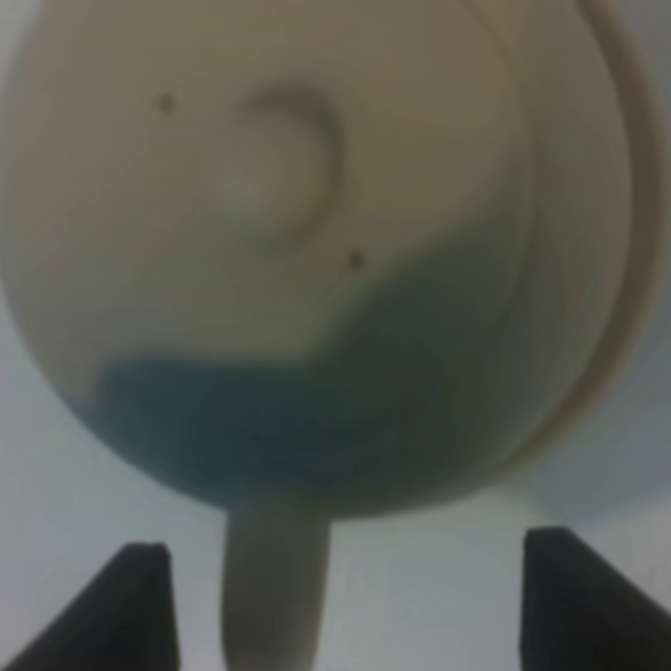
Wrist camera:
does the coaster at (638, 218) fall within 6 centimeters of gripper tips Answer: No.
